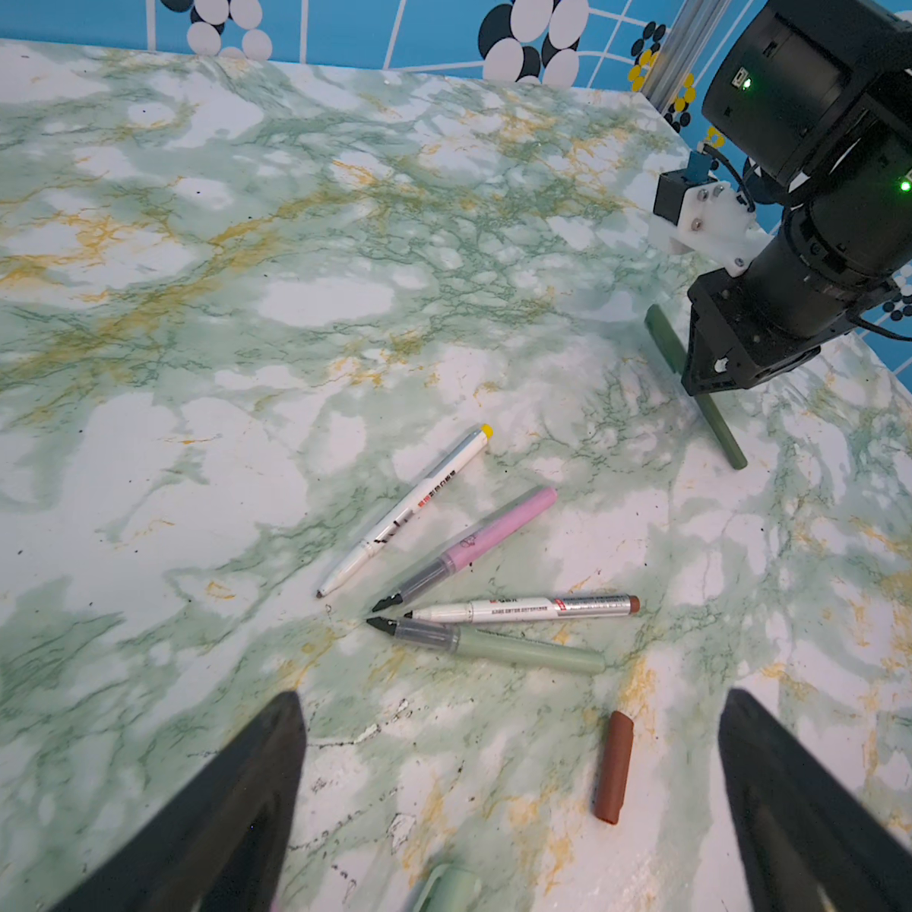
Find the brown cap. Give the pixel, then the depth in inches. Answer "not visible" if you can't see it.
[612, 769], 9.4 in
